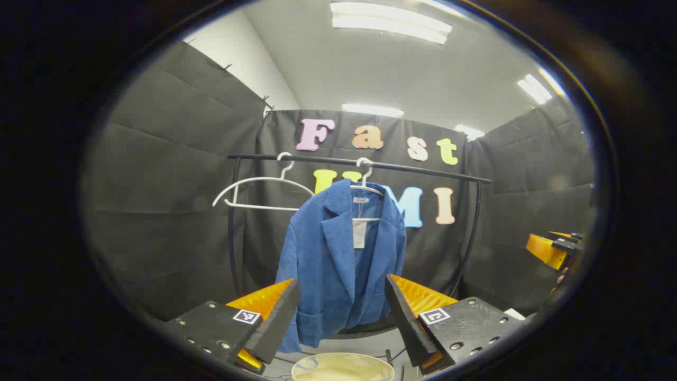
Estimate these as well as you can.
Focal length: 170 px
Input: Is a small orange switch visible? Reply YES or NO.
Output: NO.
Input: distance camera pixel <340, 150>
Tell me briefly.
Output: 129.8 cm or so.
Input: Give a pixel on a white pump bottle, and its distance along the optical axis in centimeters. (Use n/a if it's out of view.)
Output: n/a
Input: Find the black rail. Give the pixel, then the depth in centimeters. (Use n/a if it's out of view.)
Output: <412, 168>, 46.9 cm
